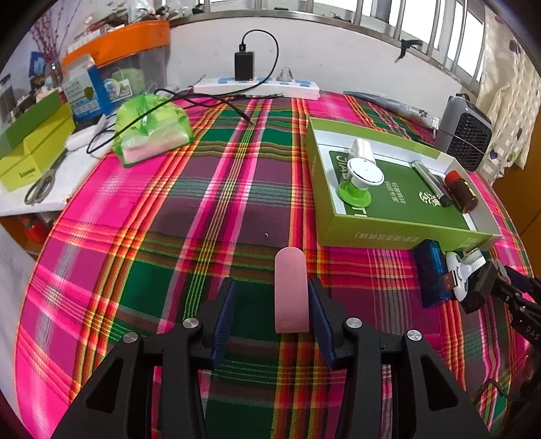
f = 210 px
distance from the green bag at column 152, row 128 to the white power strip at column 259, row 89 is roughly 25.3 centimeters
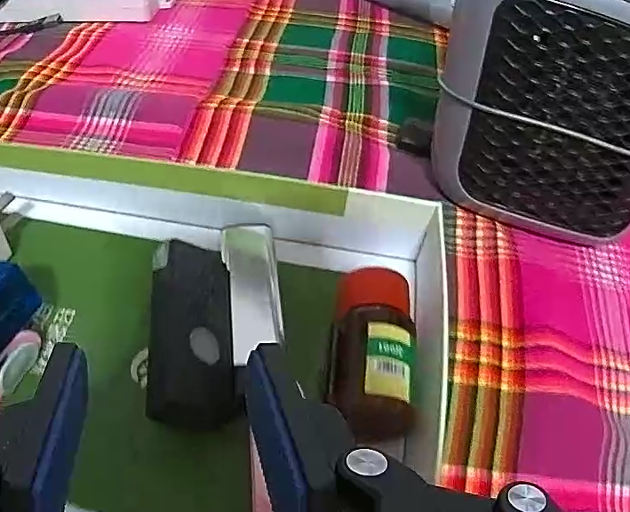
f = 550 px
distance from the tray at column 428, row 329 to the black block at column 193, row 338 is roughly 8.1 centimeters
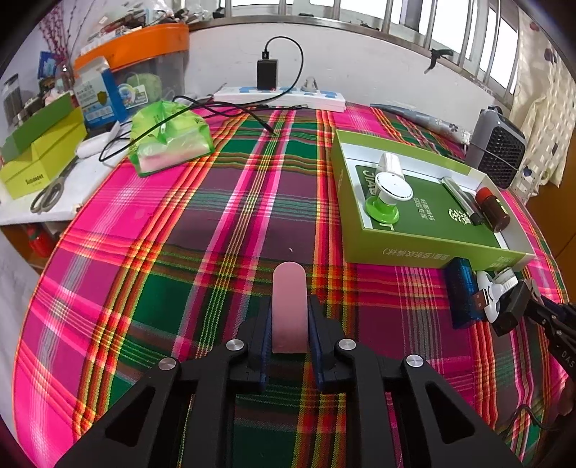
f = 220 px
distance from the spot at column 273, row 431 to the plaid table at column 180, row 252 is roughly 13.1 centimeters
